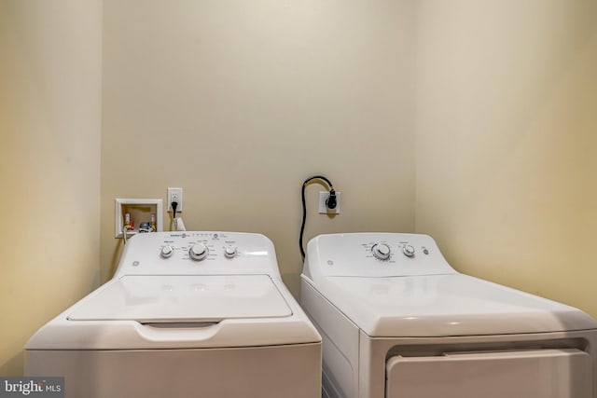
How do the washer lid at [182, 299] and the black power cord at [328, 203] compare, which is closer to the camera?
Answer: washer lid
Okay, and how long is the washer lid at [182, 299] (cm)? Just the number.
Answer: 57.1
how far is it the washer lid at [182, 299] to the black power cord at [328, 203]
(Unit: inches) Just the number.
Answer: 36.4
